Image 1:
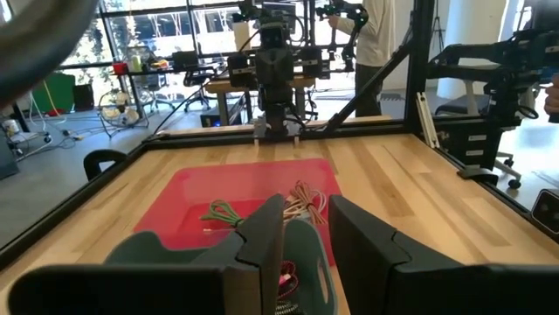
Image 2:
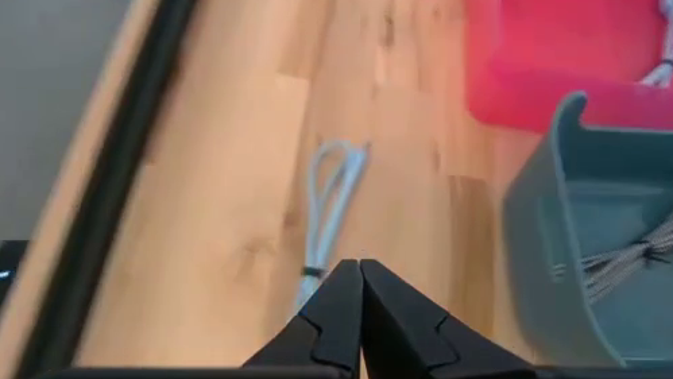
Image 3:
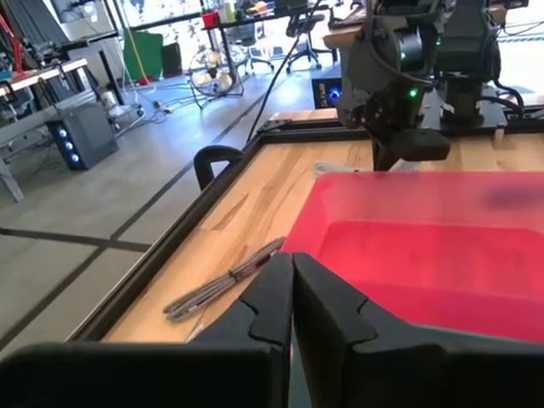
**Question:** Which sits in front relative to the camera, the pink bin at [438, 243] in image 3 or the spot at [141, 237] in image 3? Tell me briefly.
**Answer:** The pink bin at [438, 243] in image 3.

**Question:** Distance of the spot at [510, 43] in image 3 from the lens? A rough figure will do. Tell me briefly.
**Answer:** The depth is 4.0 metres.

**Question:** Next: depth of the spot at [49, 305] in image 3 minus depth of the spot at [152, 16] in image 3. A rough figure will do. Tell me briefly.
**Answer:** Close to -3.0 metres.

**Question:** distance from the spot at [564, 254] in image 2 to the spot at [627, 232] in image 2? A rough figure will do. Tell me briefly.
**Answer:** 0.1 metres

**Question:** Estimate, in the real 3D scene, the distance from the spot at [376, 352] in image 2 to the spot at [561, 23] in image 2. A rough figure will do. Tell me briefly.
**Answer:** Estimated: 0.4 metres.

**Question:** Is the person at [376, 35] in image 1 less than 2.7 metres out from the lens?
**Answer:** yes

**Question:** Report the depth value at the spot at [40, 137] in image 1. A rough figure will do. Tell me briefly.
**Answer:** The spot at [40, 137] in image 1 sits about 4.0 metres away.

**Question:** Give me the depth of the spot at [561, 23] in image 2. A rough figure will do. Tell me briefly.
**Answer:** Roughly 0.4 metres from the viewpoint.

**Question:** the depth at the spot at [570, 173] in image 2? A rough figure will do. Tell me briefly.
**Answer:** About 0.3 metres from the camera.

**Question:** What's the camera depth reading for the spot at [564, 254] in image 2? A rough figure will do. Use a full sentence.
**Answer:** The camera is 0.2 metres from the spot at [564, 254] in image 2.

